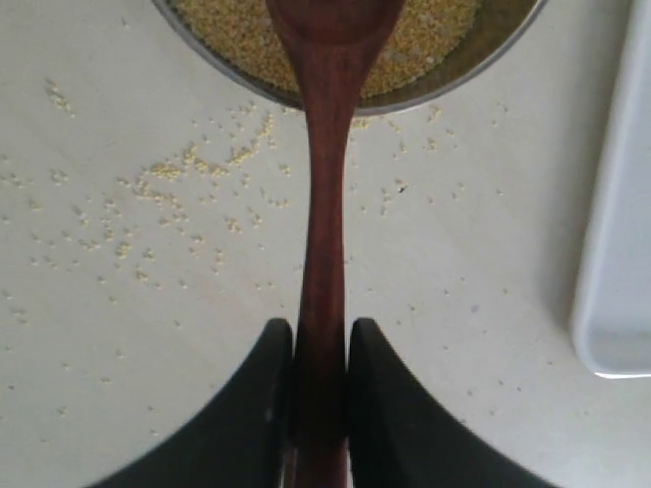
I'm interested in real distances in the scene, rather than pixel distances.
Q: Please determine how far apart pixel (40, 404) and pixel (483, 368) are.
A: 22.2 cm
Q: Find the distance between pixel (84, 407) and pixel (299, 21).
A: 21.1 cm
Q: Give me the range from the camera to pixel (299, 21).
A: 12.1 cm
